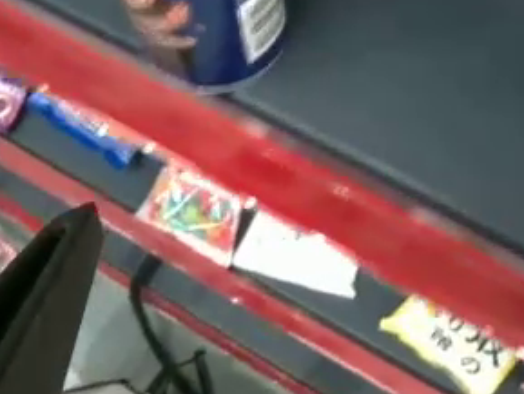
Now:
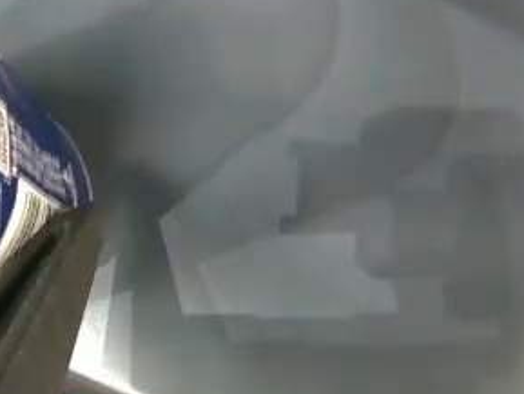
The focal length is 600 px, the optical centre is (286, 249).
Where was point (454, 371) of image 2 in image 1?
[463, 112]
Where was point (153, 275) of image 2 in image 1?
[283, 51]
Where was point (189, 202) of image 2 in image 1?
[308, 16]
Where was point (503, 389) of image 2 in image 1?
[495, 125]
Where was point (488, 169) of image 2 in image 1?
[498, 6]
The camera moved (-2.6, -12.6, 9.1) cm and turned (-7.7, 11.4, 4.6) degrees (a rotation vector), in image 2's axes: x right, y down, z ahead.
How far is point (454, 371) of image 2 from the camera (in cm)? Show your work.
In image 1: (463, 112)
Lens distortion: small
Corrected for the turn = (463, 112) rotated by (7.7, -11.4, -4.6) degrees = (329, 21)
Parallax in y = 21 - 371 = -350 px
Pixels from centre = 21 - 249 = -228 px
Depth = (focal length * move down - pixels from centre * move ahead) / parallax = (600 * (-12.6) - (-228) * 9.1) / (-350) = (-7560 - (-2074.8)) / (-350) = -5485.2 / (-350) = 15.7 cm
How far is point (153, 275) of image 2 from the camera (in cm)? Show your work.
In image 1: (283, 51)
Lens distortion: small
Corrected for the turn = (283, 51) rotated by (7.7, -11.4, -4.6) degrees = (137, -44)
Parallax in y = -44 - 275 = -319 px
Pixels from centre = -44 - 249 = -293 px
Depth = (focal length * move down - pixels from centre * move ahead) / parallax = (600 * (-12.6) - (-293) * 9.1) / (-319) = (-7560 - (-2666.3)) / (-319) = -4893.7 / (-319) = 15.3 cm
